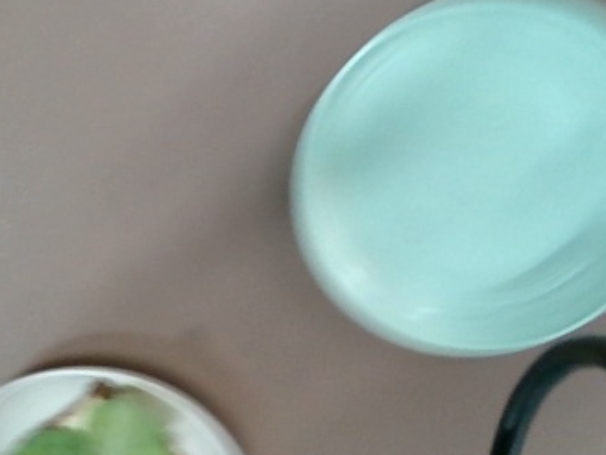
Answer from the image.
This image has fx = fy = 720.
Compute the depth of pixel (586, 63) in camera coordinates. 14.3 inches
So which is further, pixel (261, 350) or pixel (553, 139)? pixel (261, 350)
What's the range from the camera to pixel (85, 45)? 15.2 inches
Which has the larger depth value, pixel (98, 54) or pixel (315, 405)? pixel (315, 405)
From where this photo was taken, how far away is pixel (579, 69)? 14.4 inches
